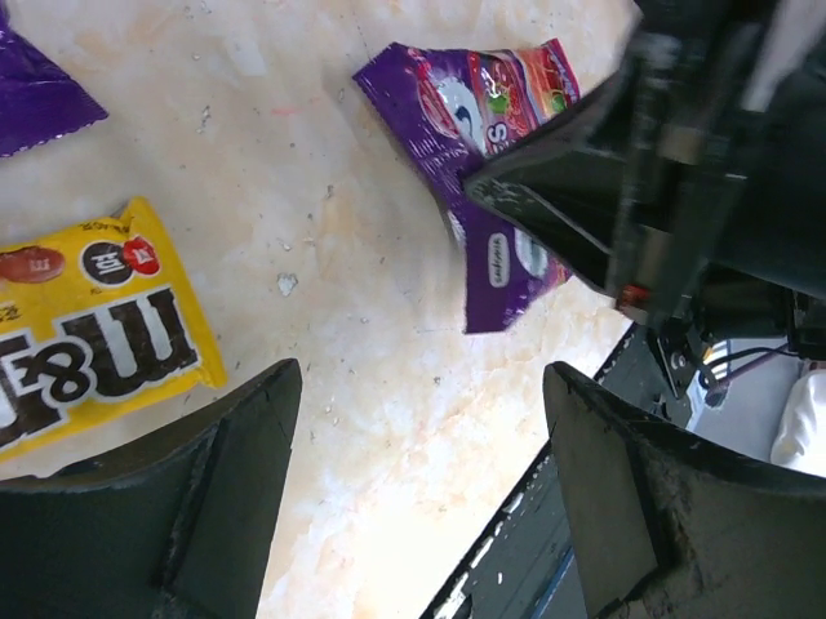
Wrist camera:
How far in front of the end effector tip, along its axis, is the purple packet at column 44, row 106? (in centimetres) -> About 4.6 centimetres.
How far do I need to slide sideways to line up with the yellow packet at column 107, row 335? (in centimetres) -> Left by 8.5 centimetres.
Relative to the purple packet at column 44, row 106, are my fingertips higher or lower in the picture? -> Lower.
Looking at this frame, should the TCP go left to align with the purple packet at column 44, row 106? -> Yes.
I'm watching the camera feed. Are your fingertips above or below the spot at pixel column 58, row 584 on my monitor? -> Above.
